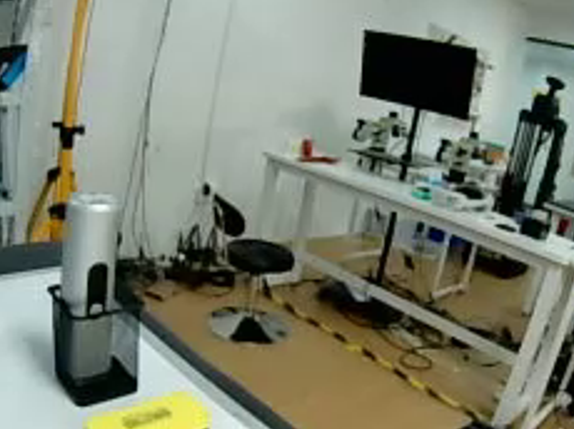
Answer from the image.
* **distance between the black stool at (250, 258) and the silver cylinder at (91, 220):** 177 cm
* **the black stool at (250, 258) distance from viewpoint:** 217 cm
